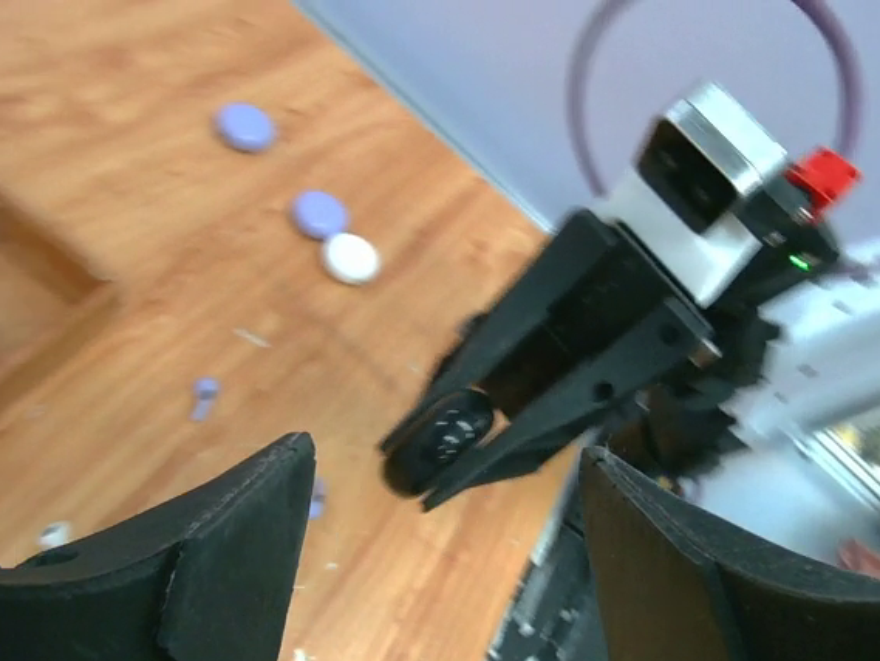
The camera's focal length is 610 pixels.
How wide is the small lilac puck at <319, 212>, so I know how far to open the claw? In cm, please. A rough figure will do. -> 5cm
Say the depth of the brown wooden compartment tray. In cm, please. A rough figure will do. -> 40cm
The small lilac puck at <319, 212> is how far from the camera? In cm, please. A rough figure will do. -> 55cm
